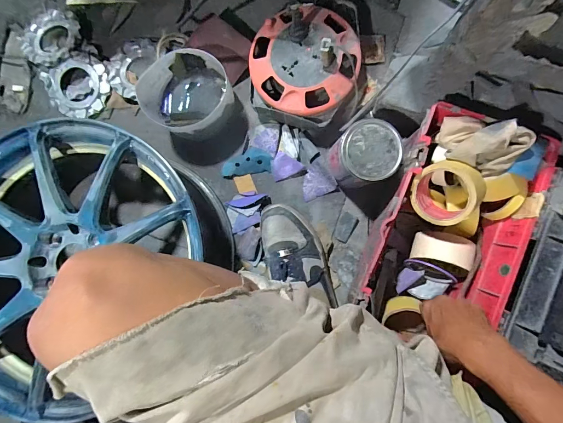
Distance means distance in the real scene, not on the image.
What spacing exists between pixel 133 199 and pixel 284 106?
1.231ft

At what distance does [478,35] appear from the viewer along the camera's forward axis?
0.399 metres

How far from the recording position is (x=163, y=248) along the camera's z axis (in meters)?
0.661

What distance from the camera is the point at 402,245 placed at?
2.001 ft

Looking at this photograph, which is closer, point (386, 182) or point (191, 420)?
point (191, 420)

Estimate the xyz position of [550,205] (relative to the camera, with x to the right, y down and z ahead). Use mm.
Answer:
(399, -9, 479)

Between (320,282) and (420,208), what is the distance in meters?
0.215

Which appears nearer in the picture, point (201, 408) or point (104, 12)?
point (201, 408)

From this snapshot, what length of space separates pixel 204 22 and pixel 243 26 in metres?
0.079

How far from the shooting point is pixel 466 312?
419mm

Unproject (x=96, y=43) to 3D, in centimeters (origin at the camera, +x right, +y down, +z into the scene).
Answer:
(-40.4, -36.7, 70.4)

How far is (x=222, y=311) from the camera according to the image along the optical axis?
258mm

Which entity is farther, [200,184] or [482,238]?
[200,184]

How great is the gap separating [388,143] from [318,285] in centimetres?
27.3

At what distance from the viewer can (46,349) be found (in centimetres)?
22.4

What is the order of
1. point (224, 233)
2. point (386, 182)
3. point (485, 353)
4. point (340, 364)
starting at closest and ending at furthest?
point (340, 364) < point (485, 353) < point (224, 233) < point (386, 182)

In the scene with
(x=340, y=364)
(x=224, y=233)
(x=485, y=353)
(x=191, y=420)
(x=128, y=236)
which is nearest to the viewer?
(x=191, y=420)

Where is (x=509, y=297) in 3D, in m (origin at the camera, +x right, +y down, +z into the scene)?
(0.336, 0.127, 0.476)

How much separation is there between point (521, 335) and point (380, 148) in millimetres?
341

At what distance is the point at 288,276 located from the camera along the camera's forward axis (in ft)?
1.884

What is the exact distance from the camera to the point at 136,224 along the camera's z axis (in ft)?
1.520

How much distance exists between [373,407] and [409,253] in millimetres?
376

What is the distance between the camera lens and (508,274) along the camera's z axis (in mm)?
487
